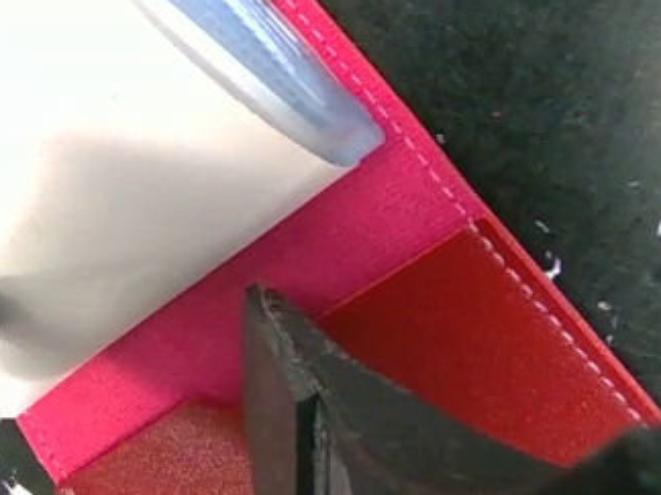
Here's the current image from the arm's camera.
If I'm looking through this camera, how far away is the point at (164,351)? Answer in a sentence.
It's roughly 15.7 cm from the lens.
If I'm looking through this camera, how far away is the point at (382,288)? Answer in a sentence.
It's roughly 14.4 cm from the lens.
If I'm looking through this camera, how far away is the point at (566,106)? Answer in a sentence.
It's roughly 13.0 cm from the lens.
